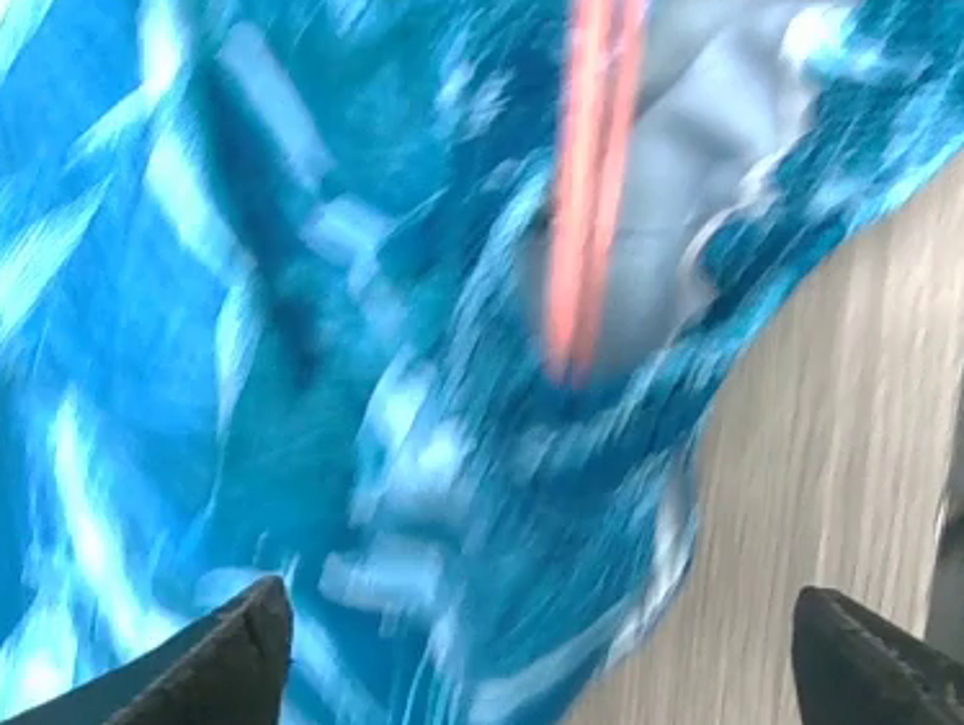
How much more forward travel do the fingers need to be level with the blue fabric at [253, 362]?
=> approximately 9.8cm
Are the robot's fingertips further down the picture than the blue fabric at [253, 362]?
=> yes
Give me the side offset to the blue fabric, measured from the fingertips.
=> left 7.4cm
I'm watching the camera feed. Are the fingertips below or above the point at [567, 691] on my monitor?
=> above
